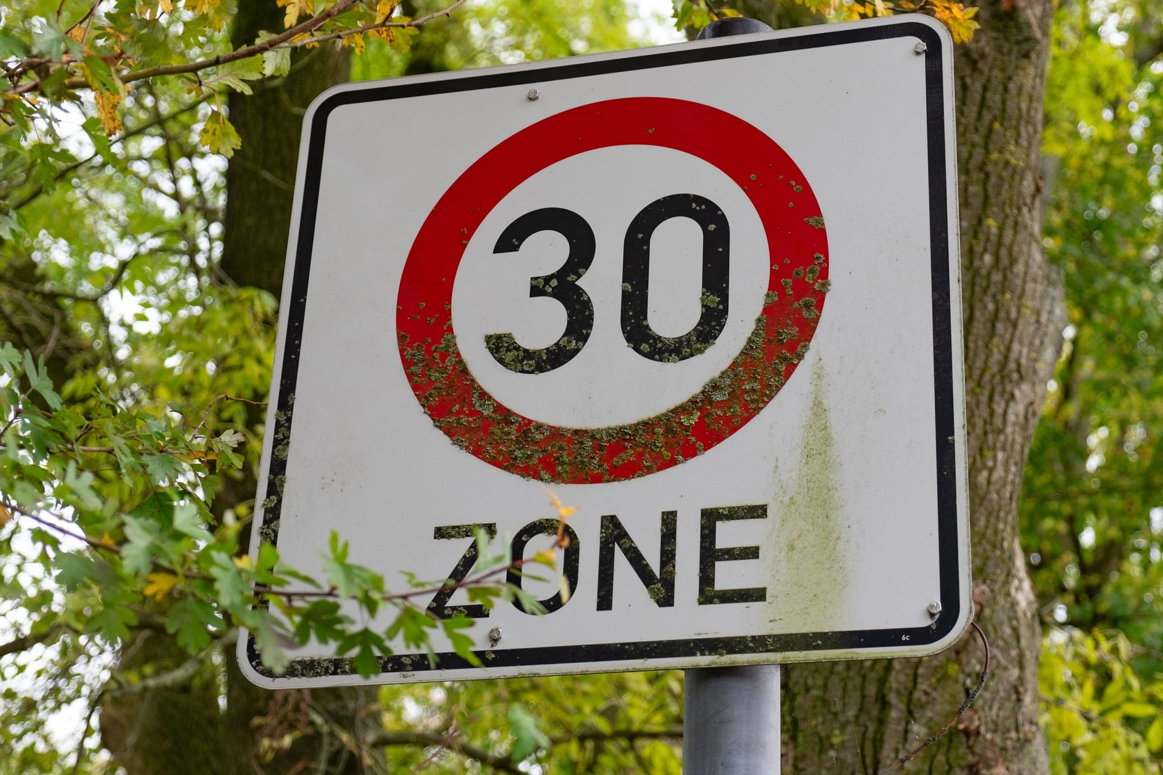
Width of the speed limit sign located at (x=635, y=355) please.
0.59 m.

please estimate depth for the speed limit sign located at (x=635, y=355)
1.53 m.

